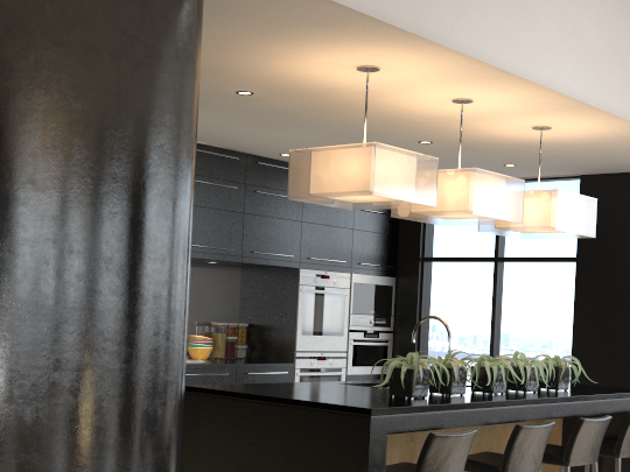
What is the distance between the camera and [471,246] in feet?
31.3

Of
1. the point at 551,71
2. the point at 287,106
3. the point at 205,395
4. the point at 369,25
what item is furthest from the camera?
the point at 287,106

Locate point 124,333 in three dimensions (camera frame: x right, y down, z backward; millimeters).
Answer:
(-654, 335, -3487)

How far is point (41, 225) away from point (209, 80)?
2.52m

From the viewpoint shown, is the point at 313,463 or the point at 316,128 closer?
the point at 313,463

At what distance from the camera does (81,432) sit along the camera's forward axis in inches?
134

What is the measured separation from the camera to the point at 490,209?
18.9 feet

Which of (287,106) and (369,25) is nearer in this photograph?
(369,25)

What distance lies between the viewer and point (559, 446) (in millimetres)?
6146

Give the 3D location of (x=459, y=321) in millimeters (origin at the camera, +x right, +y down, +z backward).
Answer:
(1326, 790, -9548)

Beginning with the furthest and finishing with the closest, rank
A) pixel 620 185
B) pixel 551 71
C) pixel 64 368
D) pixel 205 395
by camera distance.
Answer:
pixel 620 185 → pixel 551 71 → pixel 205 395 → pixel 64 368

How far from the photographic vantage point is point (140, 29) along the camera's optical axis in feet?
11.7

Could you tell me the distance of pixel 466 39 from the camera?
5036 mm

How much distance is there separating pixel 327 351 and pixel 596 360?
7.47 feet

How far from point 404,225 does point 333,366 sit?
5.34ft

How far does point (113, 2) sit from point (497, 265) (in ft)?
20.6

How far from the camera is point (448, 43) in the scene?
4917mm

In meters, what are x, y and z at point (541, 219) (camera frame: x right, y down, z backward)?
(1.39, -0.09, -6.42)

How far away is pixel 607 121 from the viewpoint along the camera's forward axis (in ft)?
21.4

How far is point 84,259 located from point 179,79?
72cm

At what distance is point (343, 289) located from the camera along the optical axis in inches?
365

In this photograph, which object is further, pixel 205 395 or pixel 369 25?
pixel 205 395

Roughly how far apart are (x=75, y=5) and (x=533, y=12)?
2.84 m
